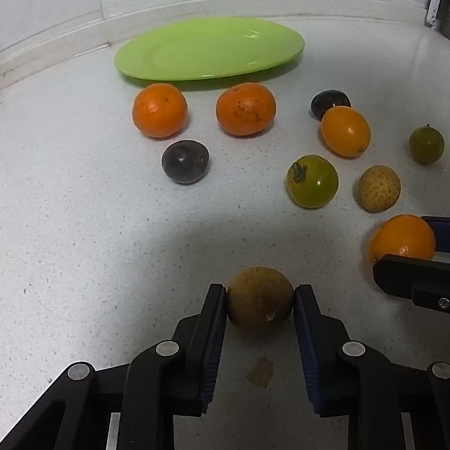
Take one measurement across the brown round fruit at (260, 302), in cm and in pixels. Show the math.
Real size ≈ 2.6 cm
Edges: (260, 266), (260, 333)
Apparent size = 333 − 266 = 67 px
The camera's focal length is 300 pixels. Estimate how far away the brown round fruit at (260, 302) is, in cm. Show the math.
Distance = focal length × real size / apparent size = 300 × 2.6 / 67 = 11.6 cm
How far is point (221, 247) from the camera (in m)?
0.15
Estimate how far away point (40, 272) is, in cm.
13.3
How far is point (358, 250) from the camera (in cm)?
15.0
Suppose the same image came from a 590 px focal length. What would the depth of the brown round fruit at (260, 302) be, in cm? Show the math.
Distance = focal length × real size / apparent size = 590 × 2.6 / 67 = 22.9 cm
